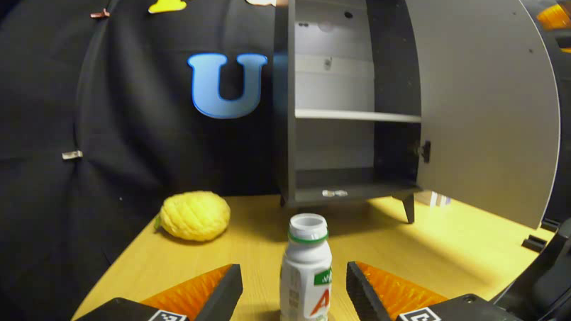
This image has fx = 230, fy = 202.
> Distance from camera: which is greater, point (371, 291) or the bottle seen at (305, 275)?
bottle seen at (305, 275)
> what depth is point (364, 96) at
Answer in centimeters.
75.2
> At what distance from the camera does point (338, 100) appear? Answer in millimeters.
735
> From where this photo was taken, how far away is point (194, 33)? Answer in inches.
28.4
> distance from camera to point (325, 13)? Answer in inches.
25.9
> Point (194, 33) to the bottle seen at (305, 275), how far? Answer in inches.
37.7
